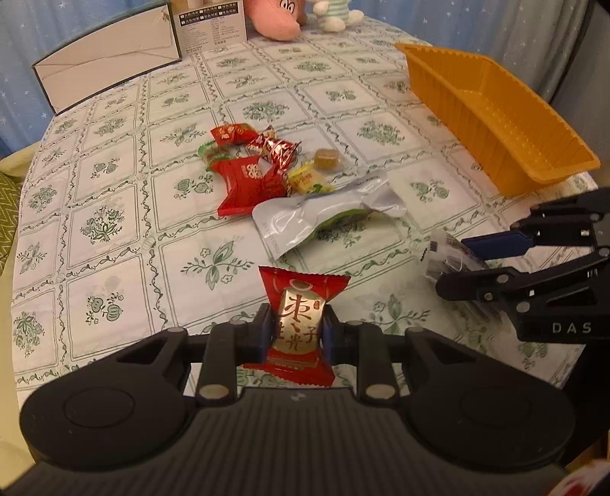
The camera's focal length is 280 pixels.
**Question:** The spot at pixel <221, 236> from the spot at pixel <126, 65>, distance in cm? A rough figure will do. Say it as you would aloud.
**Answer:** forty-two centimetres

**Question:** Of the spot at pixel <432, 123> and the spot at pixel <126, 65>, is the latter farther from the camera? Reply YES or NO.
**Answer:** YES

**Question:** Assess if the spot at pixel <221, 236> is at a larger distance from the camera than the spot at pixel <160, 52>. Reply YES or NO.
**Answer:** NO

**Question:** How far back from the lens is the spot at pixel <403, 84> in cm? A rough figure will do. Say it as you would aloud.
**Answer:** thirty-six centimetres

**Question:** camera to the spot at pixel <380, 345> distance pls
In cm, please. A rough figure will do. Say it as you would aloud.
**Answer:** eight centimetres

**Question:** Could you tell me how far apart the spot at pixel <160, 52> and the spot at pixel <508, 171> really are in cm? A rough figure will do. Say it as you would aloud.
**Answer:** fifty-five centimetres

